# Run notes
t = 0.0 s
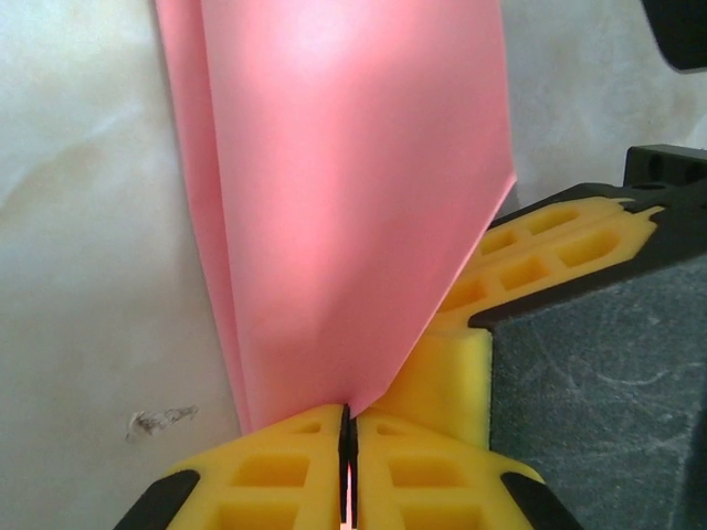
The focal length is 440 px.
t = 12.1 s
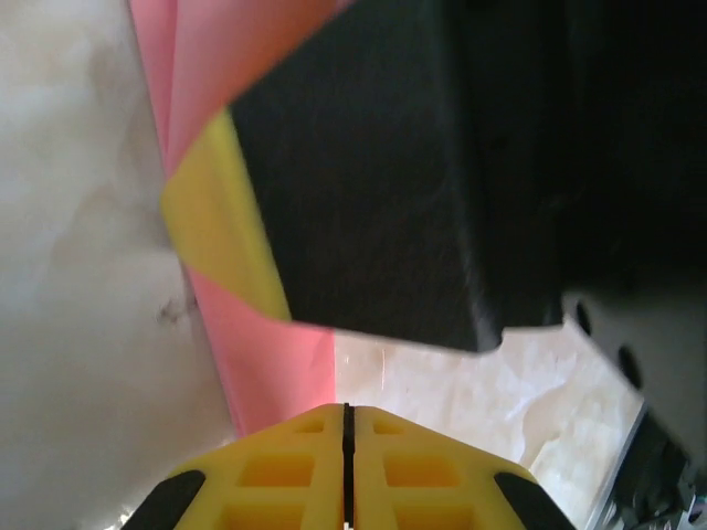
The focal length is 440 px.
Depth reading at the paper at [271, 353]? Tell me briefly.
Roughly 4.3 inches from the viewpoint.
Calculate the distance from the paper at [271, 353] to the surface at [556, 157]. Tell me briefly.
They're about 3.0 inches apart.
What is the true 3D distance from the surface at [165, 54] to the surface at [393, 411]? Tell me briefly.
About 4.6 inches.
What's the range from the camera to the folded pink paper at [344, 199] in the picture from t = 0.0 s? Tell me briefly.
Approximately 3.5 inches.
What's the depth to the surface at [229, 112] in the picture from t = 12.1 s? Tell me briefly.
About 2.5 inches.
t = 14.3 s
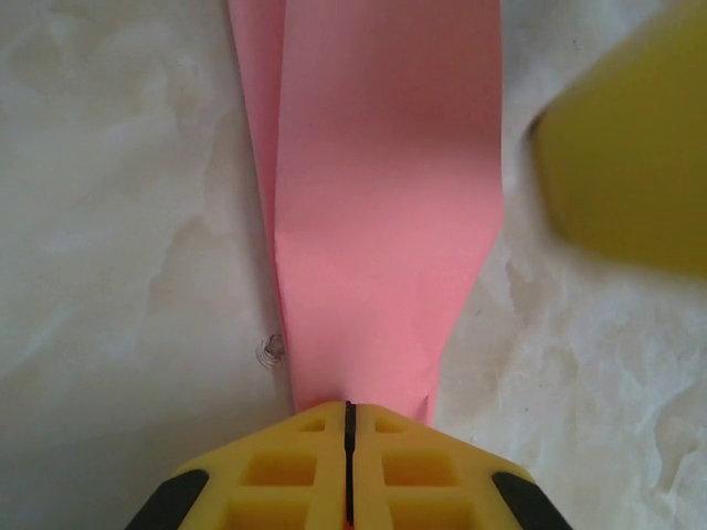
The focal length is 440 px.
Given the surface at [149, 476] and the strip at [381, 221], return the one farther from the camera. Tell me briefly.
The strip at [381, 221] sits farther back.
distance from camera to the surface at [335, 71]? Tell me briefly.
Depth: 3.9 inches.
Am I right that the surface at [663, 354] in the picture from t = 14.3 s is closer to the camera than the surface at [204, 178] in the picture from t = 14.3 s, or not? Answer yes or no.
no
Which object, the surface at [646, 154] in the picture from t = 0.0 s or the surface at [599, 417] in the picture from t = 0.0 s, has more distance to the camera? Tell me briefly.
The surface at [646, 154] in the picture from t = 0.0 s sits farther back.
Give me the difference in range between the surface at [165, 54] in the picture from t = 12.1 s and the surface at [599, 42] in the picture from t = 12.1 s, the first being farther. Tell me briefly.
It's 1.7 inches farther away.
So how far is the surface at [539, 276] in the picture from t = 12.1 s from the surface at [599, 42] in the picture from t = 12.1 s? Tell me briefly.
It's about 1.3 inches.
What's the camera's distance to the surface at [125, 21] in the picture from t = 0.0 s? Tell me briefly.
It's 2.8 inches away.
